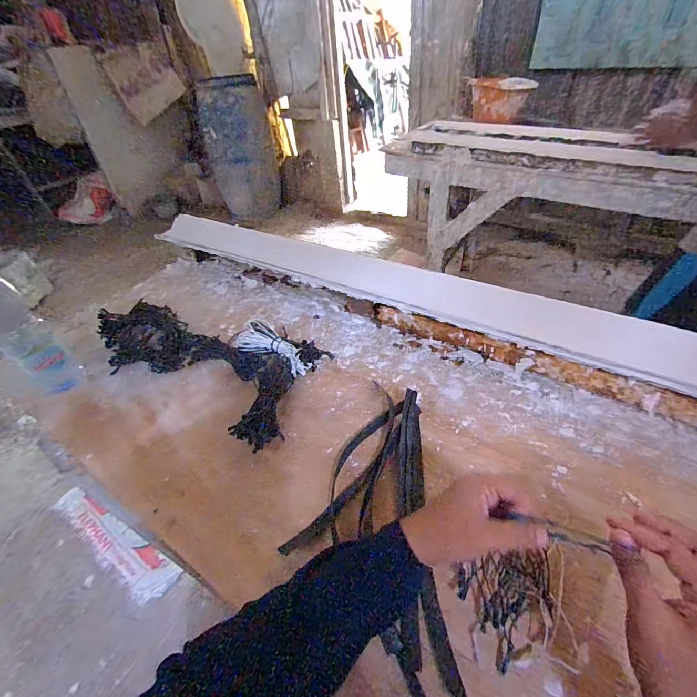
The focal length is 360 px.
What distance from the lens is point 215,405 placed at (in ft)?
1.733

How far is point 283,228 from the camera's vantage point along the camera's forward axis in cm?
260.5

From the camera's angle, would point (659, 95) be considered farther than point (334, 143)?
No

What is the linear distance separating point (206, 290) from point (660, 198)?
124.0cm

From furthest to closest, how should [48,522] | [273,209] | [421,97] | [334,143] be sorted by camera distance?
[273,209] > [334,143] > [421,97] > [48,522]

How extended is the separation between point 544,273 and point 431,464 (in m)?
1.945

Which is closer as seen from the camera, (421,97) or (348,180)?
(421,97)

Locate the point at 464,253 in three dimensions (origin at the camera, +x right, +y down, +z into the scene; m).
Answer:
(0.665, -0.545, 2.036)

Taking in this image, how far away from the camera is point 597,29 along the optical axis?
1.495 meters

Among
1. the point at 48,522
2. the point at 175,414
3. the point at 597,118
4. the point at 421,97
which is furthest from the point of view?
the point at 421,97

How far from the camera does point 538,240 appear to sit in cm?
201.1

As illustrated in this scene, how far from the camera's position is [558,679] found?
0.966 feet

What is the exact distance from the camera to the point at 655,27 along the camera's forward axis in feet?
4.636

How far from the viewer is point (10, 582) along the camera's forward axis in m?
1.037

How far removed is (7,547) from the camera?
1087 mm

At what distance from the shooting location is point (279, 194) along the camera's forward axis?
263.9cm

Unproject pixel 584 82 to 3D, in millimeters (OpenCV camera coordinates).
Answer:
(1085, -1222, 1638)

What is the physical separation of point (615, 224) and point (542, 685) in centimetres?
220.8

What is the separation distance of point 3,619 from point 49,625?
12.0cm

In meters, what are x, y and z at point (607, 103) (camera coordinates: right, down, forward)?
(1.193, -1.125, 1.641)

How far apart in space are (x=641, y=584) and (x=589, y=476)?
0.585 feet

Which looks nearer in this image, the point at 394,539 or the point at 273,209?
the point at 394,539

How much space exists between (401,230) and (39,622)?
2.411 meters
